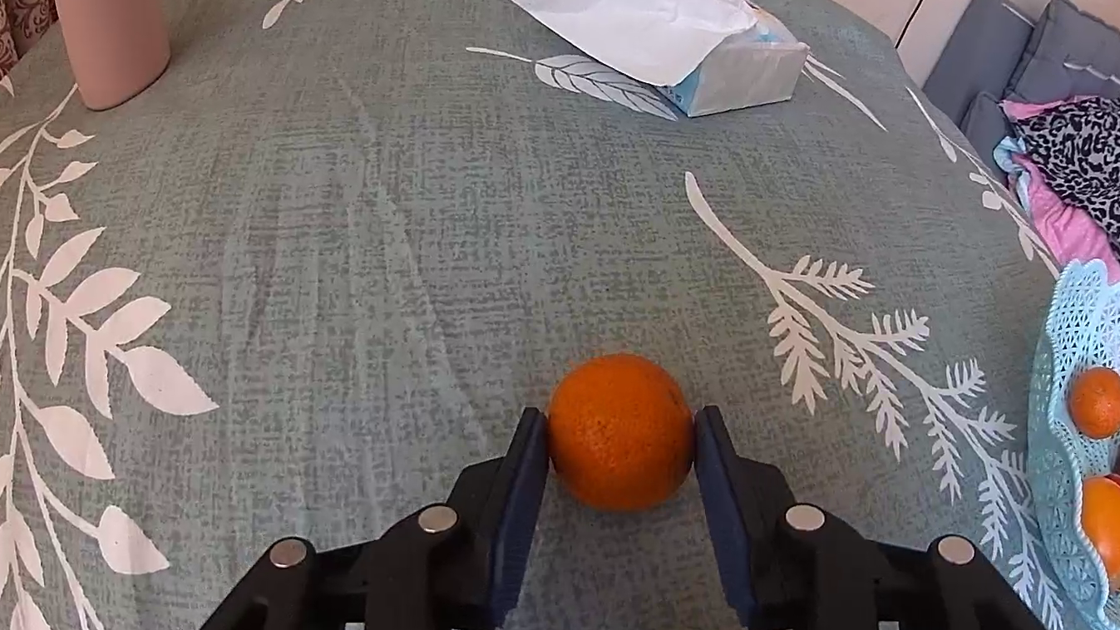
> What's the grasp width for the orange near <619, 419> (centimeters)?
Close to 3.3 centimetres.
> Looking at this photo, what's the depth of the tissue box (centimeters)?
It's about 23.4 centimetres away.
